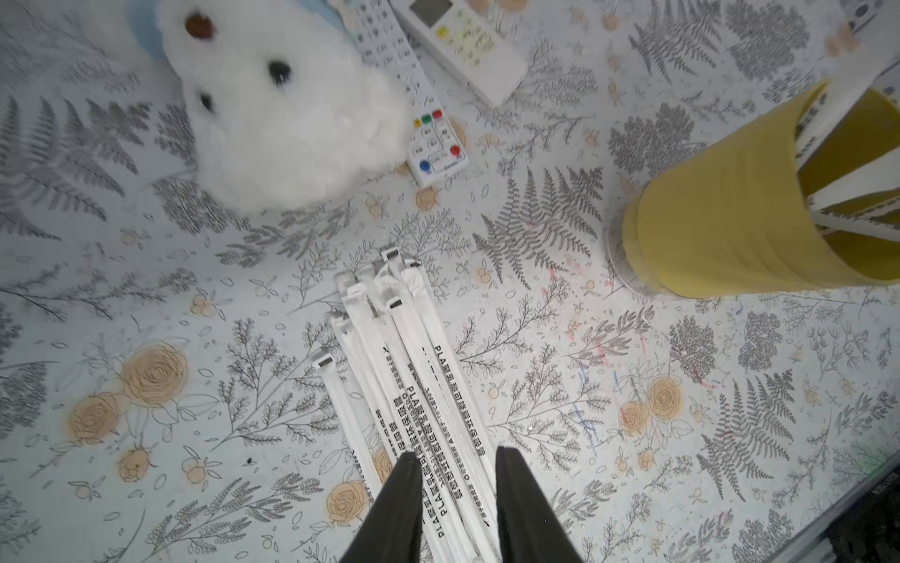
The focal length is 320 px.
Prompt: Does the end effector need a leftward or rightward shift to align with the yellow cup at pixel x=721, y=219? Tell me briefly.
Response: Easy: right.

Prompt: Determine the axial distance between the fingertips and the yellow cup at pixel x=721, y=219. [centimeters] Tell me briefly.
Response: I'd say 13.1 cm.

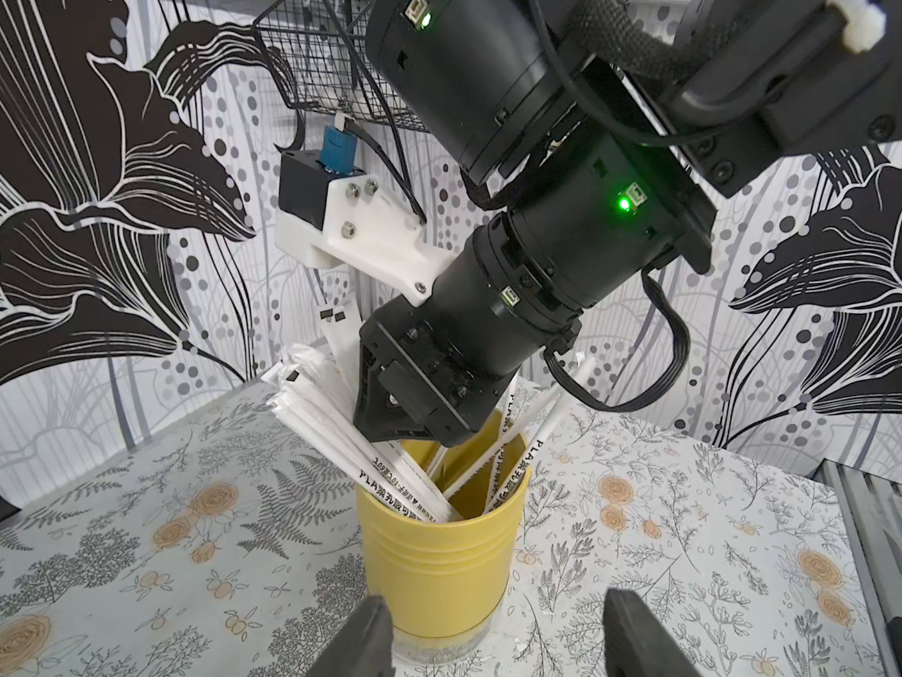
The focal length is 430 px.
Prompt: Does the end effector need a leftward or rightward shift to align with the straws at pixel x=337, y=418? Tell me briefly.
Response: Easy: left.

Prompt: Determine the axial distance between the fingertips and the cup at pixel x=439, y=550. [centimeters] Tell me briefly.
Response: I'd say 11.1 cm.

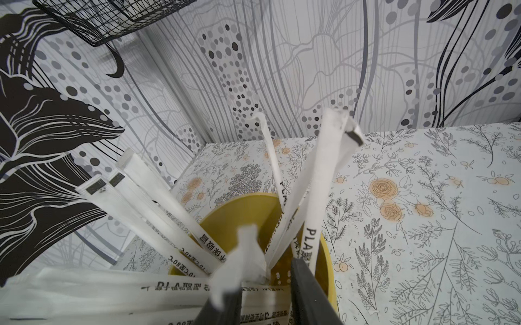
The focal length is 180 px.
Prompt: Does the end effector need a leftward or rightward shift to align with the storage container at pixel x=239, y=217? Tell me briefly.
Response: Easy: left.

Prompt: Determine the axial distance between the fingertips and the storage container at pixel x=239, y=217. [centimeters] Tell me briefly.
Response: I'd say 6.5 cm.

